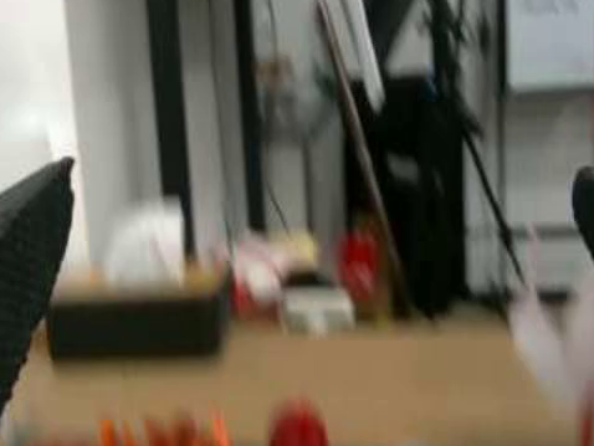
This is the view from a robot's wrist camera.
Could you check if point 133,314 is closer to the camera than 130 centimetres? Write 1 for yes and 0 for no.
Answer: 1
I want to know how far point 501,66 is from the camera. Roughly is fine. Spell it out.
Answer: Two hundred forty-nine centimetres.
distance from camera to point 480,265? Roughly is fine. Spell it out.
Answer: Two hundred seventy-three centimetres.
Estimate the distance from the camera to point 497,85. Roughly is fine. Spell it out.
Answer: Two hundred fifty-two centimetres.
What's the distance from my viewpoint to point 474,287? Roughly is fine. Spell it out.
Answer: Two hundred seventy-five centimetres.
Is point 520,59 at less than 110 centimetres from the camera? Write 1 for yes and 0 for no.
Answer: 0
